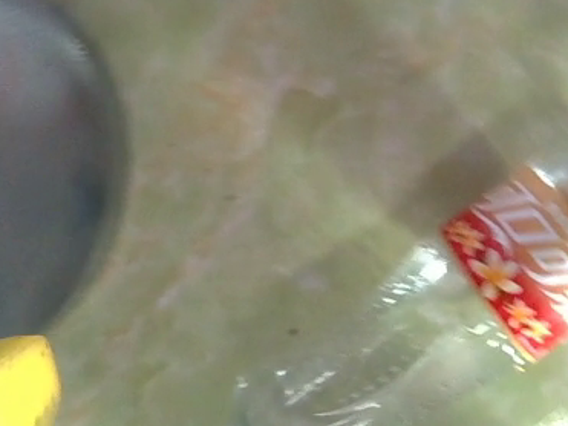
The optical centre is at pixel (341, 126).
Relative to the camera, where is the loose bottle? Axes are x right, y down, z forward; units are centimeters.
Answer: 6.4, 5.1, 20.9
